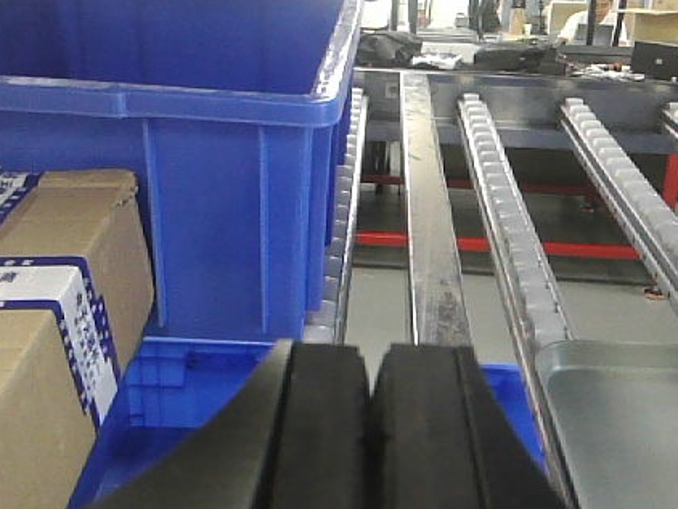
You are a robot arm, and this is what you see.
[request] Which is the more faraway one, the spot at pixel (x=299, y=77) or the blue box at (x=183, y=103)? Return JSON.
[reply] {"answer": "spot at pixel (x=299, y=77)"}
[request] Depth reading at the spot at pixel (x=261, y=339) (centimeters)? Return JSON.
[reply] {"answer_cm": 51.2}
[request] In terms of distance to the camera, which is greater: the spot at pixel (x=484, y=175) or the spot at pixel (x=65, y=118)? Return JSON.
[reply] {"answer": "spot at pixel (x=484, y=175)"}
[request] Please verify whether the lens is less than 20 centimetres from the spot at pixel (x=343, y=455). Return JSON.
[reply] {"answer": true}
